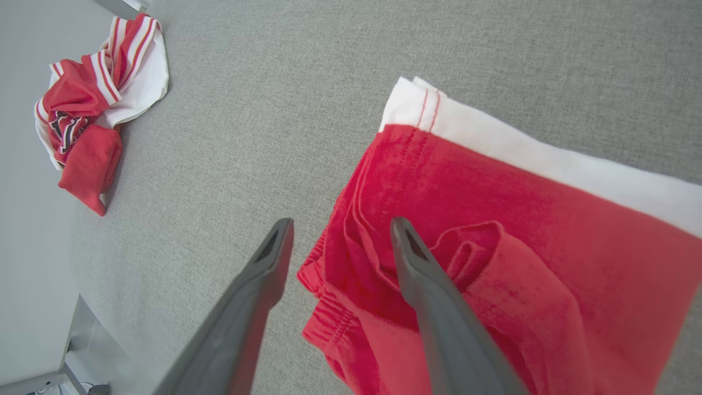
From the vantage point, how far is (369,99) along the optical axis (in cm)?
17.9

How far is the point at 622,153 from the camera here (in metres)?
0.122

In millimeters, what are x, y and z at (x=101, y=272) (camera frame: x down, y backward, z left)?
(91, -305, 291)

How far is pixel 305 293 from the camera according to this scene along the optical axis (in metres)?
0.176

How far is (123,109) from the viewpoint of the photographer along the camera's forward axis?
294mm

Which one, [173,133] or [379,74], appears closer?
[379,74]

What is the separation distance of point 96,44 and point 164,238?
0.783m

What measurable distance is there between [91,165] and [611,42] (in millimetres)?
441

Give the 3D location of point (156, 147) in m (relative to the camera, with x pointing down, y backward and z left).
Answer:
(-0.051, -0.273, 0.198)

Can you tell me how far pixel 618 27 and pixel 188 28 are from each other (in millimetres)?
376

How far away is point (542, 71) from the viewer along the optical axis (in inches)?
5.63

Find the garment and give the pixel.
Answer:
(521, 219)

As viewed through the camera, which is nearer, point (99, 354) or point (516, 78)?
point (516, 78)

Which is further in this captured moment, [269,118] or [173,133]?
[173,133]

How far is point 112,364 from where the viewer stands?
752mm

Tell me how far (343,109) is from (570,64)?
0.132m

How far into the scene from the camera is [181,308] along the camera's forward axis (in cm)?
22.9

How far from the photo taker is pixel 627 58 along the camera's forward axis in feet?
0.424
